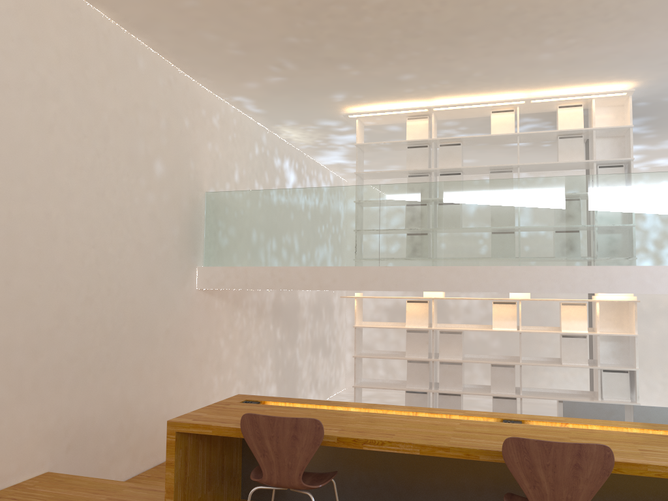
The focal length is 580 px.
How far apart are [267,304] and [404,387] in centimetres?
211

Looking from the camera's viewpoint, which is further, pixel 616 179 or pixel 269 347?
pixel 269 347

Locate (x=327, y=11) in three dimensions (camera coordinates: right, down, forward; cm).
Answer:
(-5, -184, 445)

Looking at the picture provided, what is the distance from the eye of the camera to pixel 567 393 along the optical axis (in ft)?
19.9

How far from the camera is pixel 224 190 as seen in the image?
6332mm

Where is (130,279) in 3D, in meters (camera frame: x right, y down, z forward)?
(-1.67, 0.24, 4.77)

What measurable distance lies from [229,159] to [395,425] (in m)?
4.39

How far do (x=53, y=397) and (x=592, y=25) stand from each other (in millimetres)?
4837

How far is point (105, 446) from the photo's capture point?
4.45m

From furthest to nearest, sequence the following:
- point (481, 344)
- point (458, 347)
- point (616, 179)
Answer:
point (481, 344), point (458, 347), point (616, 179)

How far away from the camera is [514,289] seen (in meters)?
4.86

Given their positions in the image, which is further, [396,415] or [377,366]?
[377,366]

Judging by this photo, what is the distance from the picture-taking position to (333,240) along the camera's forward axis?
216 inches

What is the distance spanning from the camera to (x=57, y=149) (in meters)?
4.01

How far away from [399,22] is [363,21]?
28 centimetres

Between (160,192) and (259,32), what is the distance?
1639 millimetres

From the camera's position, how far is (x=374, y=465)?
3206mm

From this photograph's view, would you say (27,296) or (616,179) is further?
(616,179)

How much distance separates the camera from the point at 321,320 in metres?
9.48

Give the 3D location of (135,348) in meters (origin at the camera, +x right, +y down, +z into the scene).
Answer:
(-1.65, 0.82, 4.81)

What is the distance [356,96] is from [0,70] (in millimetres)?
3495

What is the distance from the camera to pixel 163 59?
5.25 meters

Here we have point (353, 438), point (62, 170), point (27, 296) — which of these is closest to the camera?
point (353, 438)
